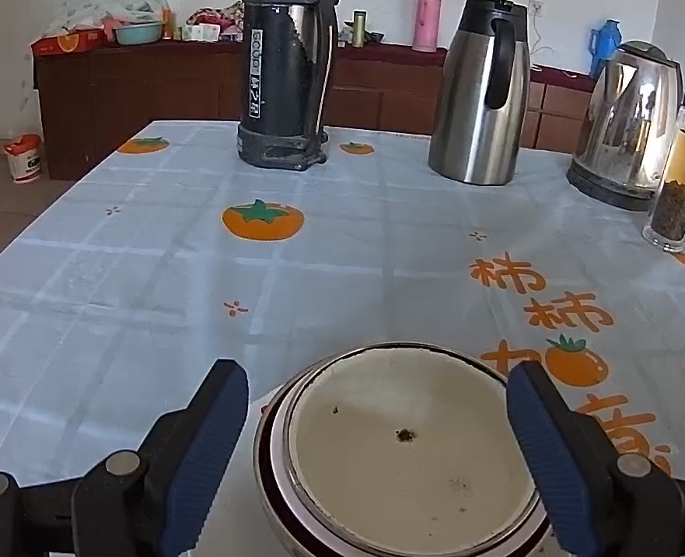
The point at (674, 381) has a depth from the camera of 0.321 m.
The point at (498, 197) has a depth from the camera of 0.606 m.
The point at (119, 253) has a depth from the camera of 0.435 m.
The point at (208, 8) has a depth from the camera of 2.342 m.
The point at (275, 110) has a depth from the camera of 0.596 m.
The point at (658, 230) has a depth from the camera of 0.524 m.
